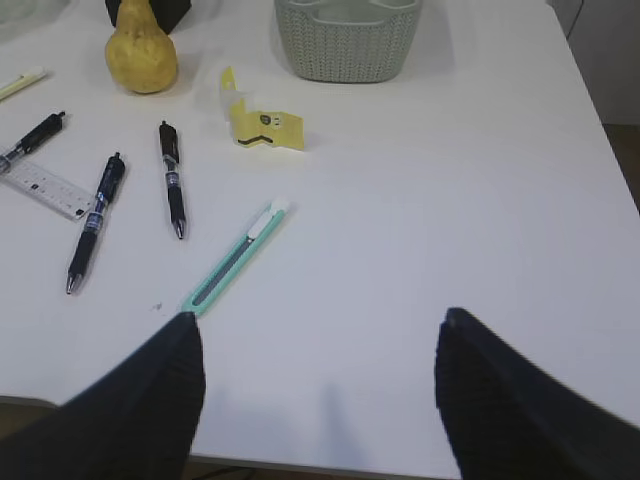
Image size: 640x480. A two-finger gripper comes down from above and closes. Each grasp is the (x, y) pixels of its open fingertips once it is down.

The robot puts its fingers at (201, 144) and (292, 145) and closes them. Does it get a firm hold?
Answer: No

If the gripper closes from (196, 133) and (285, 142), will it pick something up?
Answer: No

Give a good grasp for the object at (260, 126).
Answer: [[222, 133], [312, 135]]

